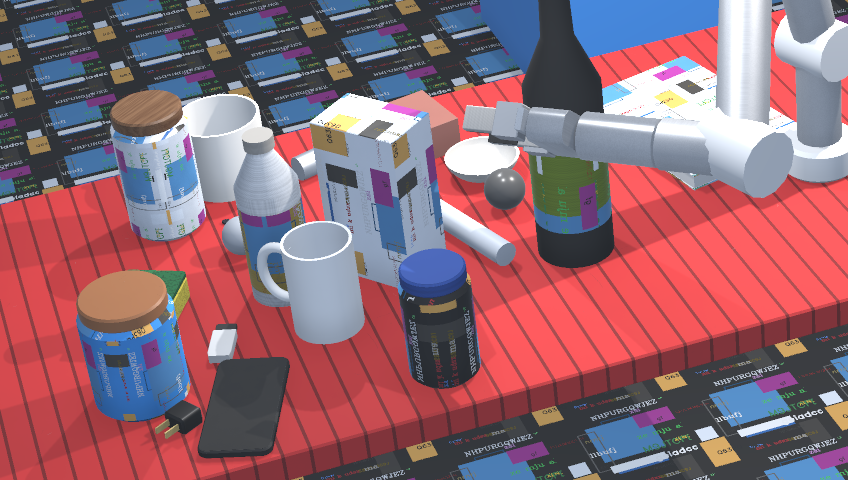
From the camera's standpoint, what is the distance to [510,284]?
7.096 ft

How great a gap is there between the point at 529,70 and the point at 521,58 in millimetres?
1910

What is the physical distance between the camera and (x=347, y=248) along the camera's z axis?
6.811ft

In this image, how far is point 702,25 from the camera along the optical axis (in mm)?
3793

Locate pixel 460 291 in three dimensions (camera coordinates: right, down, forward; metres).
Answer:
(0.033, 0.046, 1.984)

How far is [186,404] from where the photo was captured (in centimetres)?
202.7

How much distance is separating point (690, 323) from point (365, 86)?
2026 mm

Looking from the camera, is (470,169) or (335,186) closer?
(335,186)

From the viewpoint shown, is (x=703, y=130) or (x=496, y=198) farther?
(x=496, y=198)

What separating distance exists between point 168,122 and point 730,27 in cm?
62.8

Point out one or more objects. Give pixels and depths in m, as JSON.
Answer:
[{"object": "phone", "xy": [244, 408], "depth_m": 2.028}, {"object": "charger", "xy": [181, 419], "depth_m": 2.009}]

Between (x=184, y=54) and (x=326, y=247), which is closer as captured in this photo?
(x=326, y=247)

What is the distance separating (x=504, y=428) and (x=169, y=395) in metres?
1.17

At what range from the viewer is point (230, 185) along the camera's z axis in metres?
2.34

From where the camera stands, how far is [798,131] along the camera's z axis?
2.25 meters

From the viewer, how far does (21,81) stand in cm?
420.7

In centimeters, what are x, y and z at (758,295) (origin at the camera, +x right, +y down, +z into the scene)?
(31.6, 5.2, 210.1)

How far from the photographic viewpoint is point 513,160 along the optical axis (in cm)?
231.6
